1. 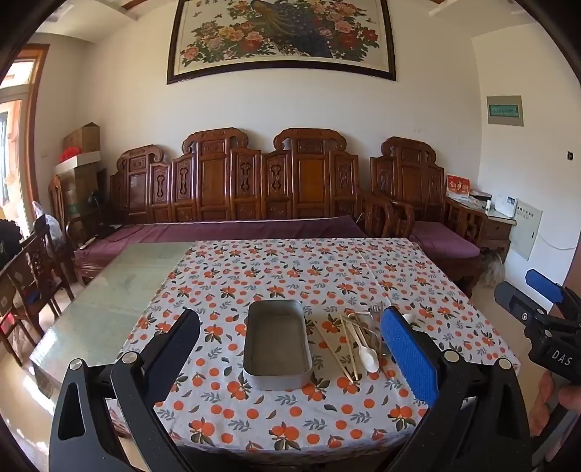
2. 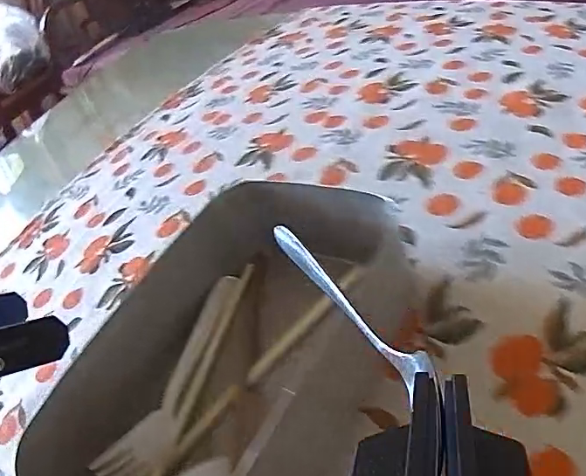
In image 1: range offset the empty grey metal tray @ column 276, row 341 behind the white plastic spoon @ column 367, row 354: 0.2 ft
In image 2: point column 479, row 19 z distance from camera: 1.9 ft
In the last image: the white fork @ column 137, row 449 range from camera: 0.8 ft
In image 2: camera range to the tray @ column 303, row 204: 1.0 ft
